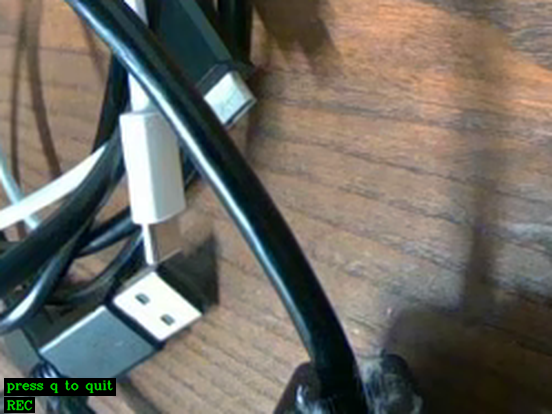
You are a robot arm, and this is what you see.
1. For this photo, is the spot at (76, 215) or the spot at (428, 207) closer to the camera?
spot at (428, 207)
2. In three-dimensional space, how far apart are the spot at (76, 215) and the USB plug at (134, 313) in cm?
2.2
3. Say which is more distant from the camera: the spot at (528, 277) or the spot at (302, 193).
spot at (302, 193)
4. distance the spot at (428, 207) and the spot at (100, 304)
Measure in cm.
6.7
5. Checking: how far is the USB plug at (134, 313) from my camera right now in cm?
13.1
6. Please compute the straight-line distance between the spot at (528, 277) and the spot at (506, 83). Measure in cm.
2.3
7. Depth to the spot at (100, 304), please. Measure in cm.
13.3
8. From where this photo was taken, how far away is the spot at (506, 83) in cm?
8.5
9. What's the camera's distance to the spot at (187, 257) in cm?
13.4
